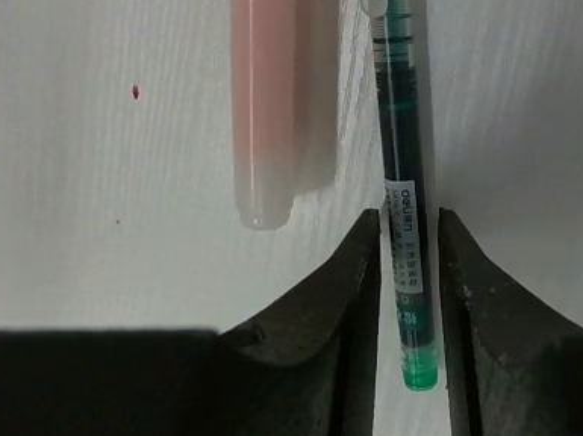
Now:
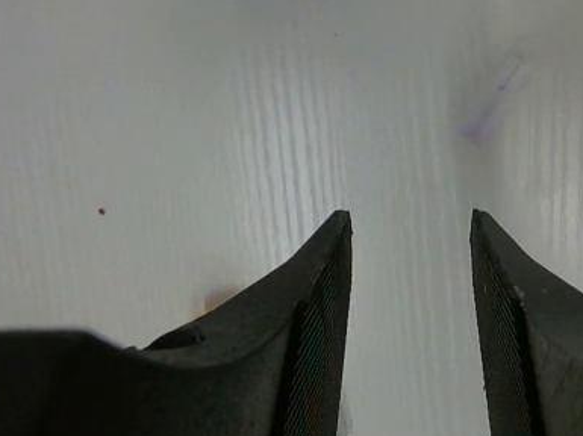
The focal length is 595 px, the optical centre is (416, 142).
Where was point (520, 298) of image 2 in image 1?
on the gripper
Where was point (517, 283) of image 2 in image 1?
on the gripper
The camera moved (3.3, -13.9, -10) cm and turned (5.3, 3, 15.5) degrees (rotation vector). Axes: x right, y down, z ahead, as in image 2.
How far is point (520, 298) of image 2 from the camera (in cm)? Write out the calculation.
Same point in image 1: it moves with the camera, so can't triangulate
Depth ≈ 9.0 cm
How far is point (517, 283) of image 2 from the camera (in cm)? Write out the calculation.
Same point in image 1: it moves with the camera, so can't triangulate
Depth ≈ 9.6 cm
